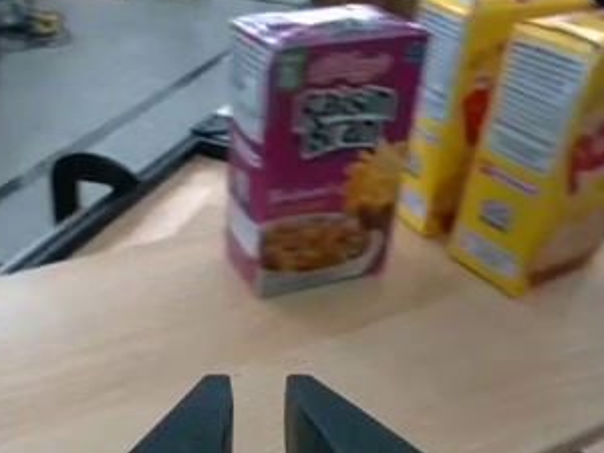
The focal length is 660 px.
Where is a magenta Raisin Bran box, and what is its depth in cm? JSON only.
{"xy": [329, 63], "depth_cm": 26.2}
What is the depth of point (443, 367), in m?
0.283
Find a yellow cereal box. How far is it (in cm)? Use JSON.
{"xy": [592, 59], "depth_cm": 25.5}
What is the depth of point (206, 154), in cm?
76.8
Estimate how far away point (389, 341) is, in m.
0.295
